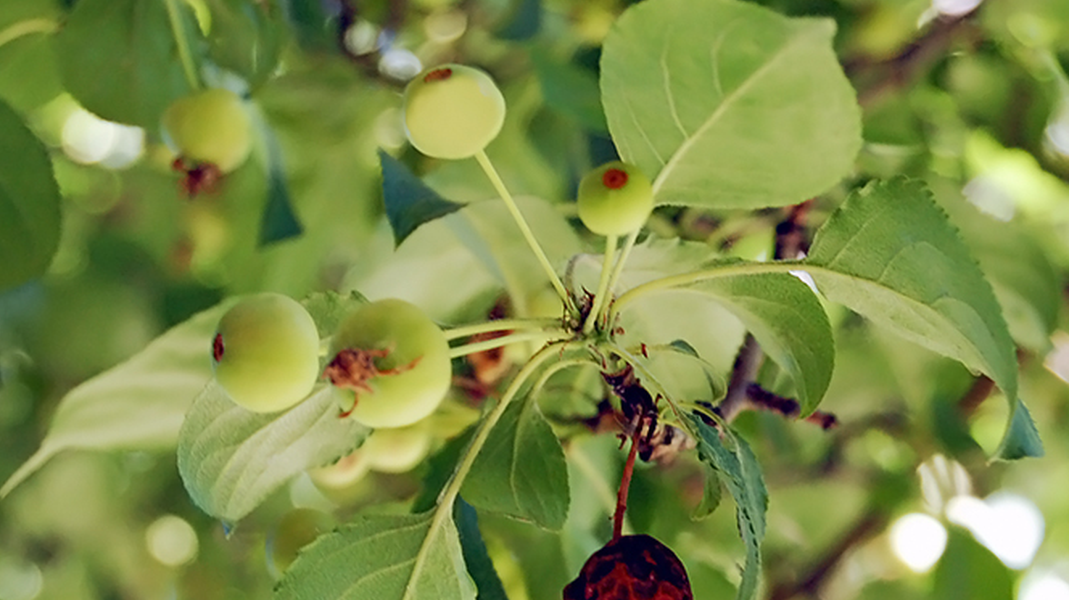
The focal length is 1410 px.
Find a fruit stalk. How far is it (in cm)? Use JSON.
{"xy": [522, 226], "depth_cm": 20.0}
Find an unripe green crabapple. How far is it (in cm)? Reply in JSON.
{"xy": [388, 364], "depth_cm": 18.2}
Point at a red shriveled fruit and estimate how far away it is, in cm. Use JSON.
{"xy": [630, 599], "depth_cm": 18.7}
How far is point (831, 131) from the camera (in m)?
0.197
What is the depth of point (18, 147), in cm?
25.9
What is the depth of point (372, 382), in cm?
18.3
